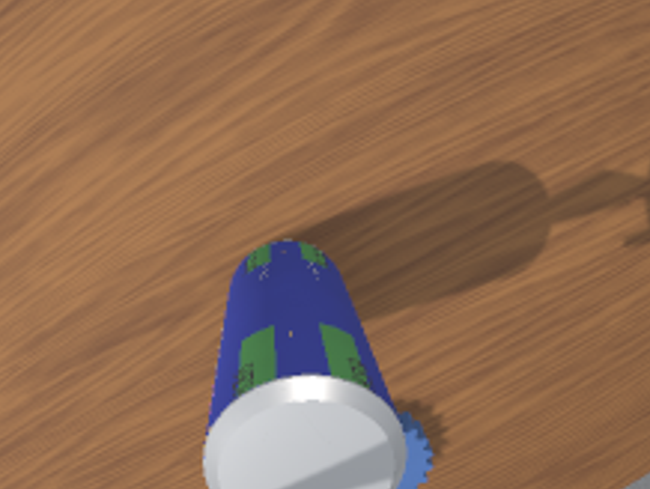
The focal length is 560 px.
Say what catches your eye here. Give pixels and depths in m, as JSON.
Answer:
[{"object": "can", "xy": [299, 401], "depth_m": 0.124}]

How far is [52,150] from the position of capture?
0.751 feet

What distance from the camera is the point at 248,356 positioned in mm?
146

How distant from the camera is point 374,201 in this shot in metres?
0.252

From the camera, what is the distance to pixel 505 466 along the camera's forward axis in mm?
300

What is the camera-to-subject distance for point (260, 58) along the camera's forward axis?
0.230 metres

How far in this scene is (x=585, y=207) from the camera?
26.3 centimetres
